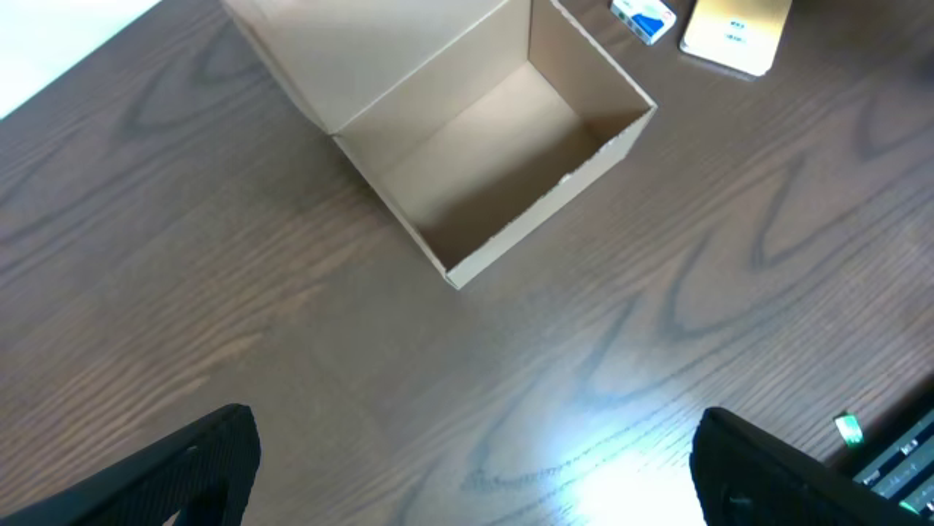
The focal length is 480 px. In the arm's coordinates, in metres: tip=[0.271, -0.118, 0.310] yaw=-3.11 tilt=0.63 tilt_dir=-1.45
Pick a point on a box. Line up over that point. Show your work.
Box: pixel (482, 110)
Spot straight below the gripper: (492, 366)
Gap right in the picture ≈ -0.009 m
Gap up in the picture ≈ 0.234 m
Picture right, in the arm's axes = (cos(yaw), sin(yaw)) = (cos(-3.11), sin(-3.11)) = (-1.000, -0.032)
Picture up, in the arm's axes = (-sin(yaw), cos(yaw)) = (0.032, -1.000)
Move = gap right · picture right + gap up · picture up = -0.009 · (-1.000, -0.032) + 0.234 · (0.032, -1.000) = (0.016, -0.234) m
Goal = tip + move = (0.271, -0.118) + (0.016, -0.234) = (0.287, -0.352) m
Length of the move = √(0.016² + (-0.234)²) = 0.235 m
Lined up already (within 0.02 m)? 0.235 ≥ 0.02, so no
